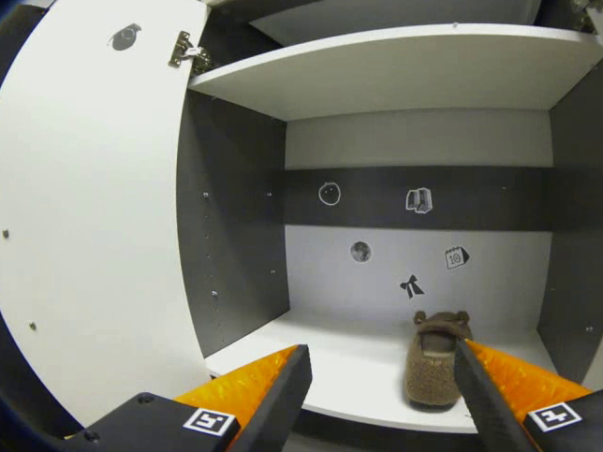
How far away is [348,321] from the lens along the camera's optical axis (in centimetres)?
53.6

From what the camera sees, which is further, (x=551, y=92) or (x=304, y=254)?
(x=304, y=254)

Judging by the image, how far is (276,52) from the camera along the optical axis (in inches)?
11.60

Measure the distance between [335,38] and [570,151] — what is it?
0.343 meters

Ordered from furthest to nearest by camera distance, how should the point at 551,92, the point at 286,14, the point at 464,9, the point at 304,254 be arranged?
the point at 304,254 > the point at 286,14 > the point at 464,9 > the point at 551,92

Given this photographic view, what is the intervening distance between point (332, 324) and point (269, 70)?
1.576 feet

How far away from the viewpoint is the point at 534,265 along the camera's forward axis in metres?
0.368

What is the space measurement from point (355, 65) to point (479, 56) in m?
0.145

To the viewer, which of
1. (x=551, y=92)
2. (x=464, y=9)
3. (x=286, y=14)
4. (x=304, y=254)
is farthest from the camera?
(x=304, y=254)

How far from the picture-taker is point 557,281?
308 millimetres

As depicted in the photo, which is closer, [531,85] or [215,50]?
[531,85]

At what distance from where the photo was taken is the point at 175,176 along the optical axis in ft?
1.177

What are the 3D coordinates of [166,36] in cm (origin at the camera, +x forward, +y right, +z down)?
(29.3, -20.4, -27.2)

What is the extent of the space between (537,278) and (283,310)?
1.574 ft

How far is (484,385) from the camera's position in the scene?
8.5cm

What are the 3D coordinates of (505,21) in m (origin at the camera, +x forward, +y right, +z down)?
(0.304, 0.313, -0.404)

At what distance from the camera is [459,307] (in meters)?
0.440

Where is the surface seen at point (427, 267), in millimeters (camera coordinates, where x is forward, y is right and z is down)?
(463, 207, 80)

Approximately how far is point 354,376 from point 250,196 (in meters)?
0.355

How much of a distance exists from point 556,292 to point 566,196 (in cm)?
16.2

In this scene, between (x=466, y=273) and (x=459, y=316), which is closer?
(x=459, y=316)

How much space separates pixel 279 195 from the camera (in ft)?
1.896

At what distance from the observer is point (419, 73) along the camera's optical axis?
0.302 meters
